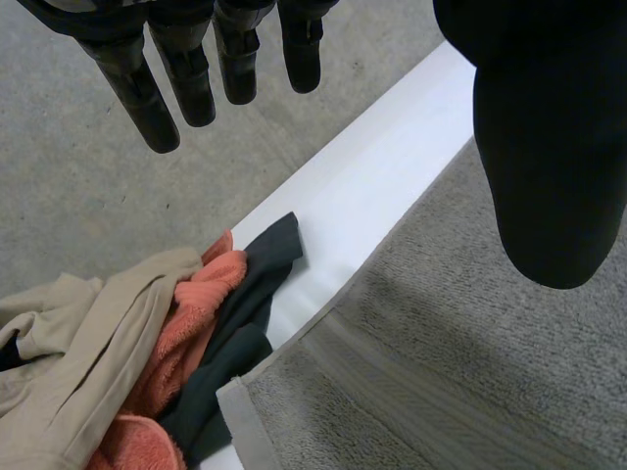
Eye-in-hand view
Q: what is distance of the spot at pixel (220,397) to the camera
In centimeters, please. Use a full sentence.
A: Along the camera's viewing axis, the spot at pixel (220,397) is 26.7 cm out.
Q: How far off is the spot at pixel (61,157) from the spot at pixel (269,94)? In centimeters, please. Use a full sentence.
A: The distance of the spot at pixel (269,94) from the spot at pixel (61,157) is about 33.5 cm.
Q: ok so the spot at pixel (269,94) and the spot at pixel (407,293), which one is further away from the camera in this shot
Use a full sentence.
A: Of the spot at pixel (269,94) and the spot at pixel (407,293), the one sitting further away is the spot at pixel (269,94).
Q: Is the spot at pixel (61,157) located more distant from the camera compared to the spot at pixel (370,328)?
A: yep
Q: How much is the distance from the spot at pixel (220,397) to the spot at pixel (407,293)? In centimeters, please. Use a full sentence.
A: The 3D distance between the spot at pixel (220,397) and the spot at pixel (407,293) comes to 14.8 cm.
